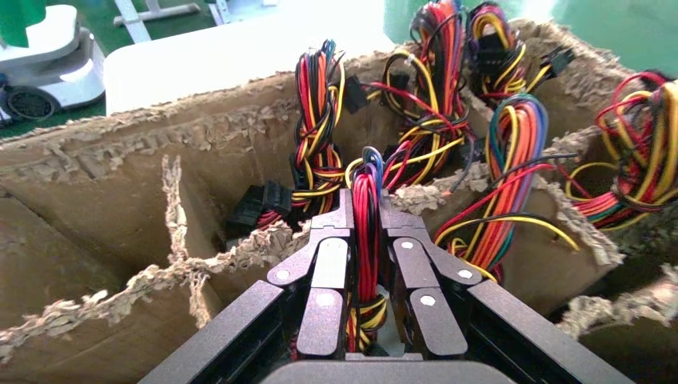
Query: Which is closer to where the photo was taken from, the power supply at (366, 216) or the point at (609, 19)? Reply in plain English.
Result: When the power supply at (366, 216) and the point at (609, 19) are compared by distance to the camera, the closer is the power supply at (366, 216).
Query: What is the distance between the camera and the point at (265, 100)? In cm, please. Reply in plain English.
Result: From the lens, the point at (265, 100) is about 22.5 cm away.
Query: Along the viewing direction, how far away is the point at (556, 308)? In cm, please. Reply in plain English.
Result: Along the camera's viewing axis, the point at (556, 308) is 19.7 cm out.
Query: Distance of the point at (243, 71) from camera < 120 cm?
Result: yes
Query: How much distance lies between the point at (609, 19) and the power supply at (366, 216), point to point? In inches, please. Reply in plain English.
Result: distance from the point at (609, 19) to the power supply at (366, 216) is roughly 102.9 in
